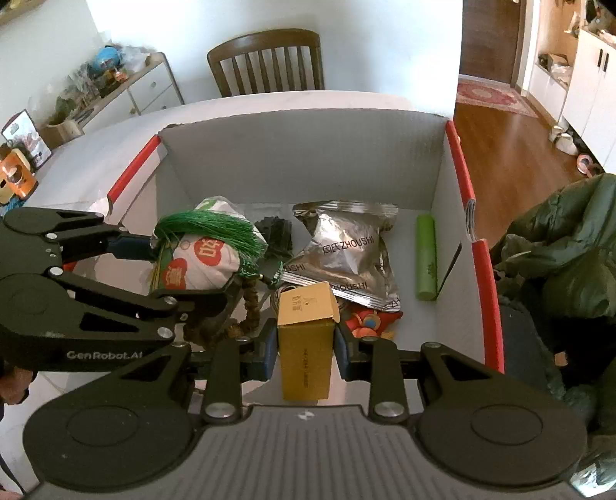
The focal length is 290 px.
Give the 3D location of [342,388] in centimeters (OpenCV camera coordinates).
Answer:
(2.6, 9.5, 19.2)

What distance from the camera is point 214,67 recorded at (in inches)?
36.22

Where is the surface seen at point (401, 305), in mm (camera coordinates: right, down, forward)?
(77, 39, 221)

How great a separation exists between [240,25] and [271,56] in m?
0.223

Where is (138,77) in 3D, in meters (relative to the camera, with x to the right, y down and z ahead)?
(-0.703, -0.753, 0.884)

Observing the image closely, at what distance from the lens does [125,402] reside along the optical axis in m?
0.051

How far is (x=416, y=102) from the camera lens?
3.442ft

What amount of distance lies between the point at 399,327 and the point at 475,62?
2.863 m

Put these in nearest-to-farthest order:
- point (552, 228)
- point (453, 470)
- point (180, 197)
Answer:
point (453, 470) → point (180, 197) → point (552, 228)

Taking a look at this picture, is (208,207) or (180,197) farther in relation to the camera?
(180,197)

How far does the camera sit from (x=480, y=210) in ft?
3.948

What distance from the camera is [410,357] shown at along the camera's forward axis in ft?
0.286

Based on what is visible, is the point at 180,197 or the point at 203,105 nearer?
the point at 180,197

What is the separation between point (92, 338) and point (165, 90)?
1394mm

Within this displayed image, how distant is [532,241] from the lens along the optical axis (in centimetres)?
46.3

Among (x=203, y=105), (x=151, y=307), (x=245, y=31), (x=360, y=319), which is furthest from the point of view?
(x=245, y=31)

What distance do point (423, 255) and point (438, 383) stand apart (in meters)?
0.179

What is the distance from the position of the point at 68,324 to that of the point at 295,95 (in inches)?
19.99

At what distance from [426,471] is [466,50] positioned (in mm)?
2921

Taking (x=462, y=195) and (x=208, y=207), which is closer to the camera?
(x=462, y=195)

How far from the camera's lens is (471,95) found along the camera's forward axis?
181.2 cm

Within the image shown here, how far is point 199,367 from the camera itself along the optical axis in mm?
81

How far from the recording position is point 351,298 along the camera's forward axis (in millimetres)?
210
